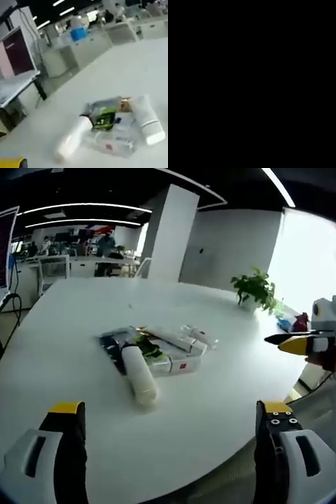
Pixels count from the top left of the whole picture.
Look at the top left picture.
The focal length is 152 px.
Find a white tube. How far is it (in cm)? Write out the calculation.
Pixel: (146, 118)
Endpoints: (137, 123), (157, 115)
Span in the image = √((157 − 137)² + (123 − 115)²) = 22 px
Physical span ≈ 4.7 cm
Distance = focal length × physical span / span in the image = 152 × 4.7 / 22 = 32.5 cm
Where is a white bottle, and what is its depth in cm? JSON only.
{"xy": [70, 138], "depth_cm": 32.9}
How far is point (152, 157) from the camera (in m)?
0.255
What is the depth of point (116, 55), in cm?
95.6
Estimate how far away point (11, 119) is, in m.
1.588
